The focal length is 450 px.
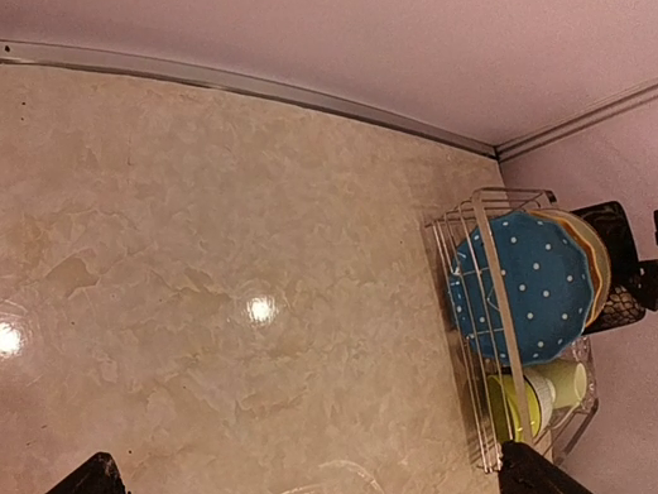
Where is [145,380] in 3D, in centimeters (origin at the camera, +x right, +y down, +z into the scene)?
(-14.4, 10.6, 32.1)

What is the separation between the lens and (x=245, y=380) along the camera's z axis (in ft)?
1.248

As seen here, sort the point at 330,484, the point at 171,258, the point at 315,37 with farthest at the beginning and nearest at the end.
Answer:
the point at 315,37 → the point at 330,484 → the point at 171,258

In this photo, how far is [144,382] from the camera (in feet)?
1.050

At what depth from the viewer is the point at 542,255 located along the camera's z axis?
1.711 feet

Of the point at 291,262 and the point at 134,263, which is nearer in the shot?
the point at 134,263

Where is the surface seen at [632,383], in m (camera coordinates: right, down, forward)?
(0.588, 0.257, 0.697)

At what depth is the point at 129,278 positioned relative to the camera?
0.335 metres

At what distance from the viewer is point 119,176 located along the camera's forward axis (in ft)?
1.147

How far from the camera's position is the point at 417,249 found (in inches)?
23.33

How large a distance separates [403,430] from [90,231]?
1.306 feet

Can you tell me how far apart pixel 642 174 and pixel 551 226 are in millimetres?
389

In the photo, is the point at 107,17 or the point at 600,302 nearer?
the point at 107,17

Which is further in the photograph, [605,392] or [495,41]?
[605,392]

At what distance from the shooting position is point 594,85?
64.8 cm

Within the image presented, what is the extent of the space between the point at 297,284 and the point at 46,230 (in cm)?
24.4

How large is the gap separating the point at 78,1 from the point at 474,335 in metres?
0.583

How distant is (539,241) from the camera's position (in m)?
0.522

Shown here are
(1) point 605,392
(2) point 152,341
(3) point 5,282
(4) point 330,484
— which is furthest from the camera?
(1) point 605,392

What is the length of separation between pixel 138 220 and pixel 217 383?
0.507 ft

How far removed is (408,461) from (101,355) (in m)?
0.369

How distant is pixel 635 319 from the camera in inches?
22.84

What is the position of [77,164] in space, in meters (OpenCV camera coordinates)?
(-0.208, -0.070, 0.327)
